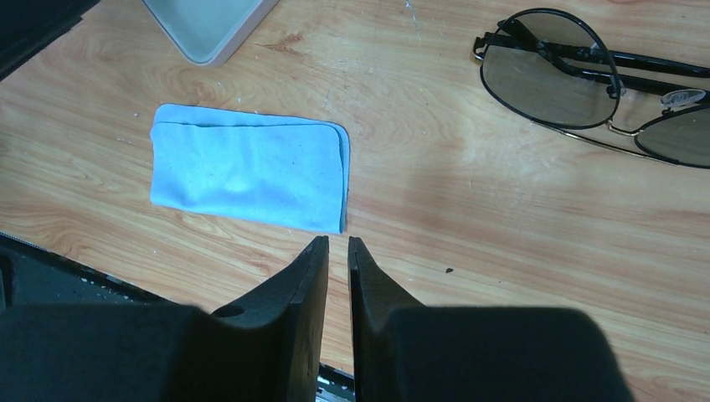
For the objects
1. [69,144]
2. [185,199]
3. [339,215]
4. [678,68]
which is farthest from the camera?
[69,144]

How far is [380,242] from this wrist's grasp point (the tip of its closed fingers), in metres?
0.074

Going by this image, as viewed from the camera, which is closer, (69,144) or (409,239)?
(409,239)

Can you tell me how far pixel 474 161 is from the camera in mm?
191

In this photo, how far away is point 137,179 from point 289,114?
0.133m

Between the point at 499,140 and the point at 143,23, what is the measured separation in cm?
22.8

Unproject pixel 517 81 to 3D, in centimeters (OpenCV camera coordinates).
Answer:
(8.2, -5.8, 17.6)

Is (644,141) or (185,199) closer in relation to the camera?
(644,141)

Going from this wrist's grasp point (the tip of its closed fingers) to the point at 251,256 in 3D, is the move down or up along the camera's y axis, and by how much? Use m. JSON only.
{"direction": "down", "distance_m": 0.020}

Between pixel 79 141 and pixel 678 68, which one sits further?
pixel 79 141

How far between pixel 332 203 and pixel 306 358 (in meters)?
0.135

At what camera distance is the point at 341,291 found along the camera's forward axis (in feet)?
0.772

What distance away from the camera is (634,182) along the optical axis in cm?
17.2

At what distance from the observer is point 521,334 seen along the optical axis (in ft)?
0.105

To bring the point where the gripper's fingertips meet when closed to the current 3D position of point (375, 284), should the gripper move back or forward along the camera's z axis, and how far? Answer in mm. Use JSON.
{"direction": "back", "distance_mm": 56}

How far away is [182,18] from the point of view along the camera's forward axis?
8.45 inches

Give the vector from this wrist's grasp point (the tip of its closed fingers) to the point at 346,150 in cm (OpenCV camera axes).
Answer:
(0.3, -4.8, 6.0)

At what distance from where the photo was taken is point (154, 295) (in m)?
0.290

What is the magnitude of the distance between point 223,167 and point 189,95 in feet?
0.167

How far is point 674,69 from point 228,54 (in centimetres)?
22.1

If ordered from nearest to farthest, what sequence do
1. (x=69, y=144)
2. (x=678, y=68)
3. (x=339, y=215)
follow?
(x=678, y=68)
(x=339, y=215)
(x=69, y=144)

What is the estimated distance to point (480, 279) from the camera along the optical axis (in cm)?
20.6

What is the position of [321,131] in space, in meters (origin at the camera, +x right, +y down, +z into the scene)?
(-0.018, -0.040, 0.210)

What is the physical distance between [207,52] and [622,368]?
29.6cm

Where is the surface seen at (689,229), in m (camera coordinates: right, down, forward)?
(0.162, 0.015, 0.171)

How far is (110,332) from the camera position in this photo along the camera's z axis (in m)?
0.032

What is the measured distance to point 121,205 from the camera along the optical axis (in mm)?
273
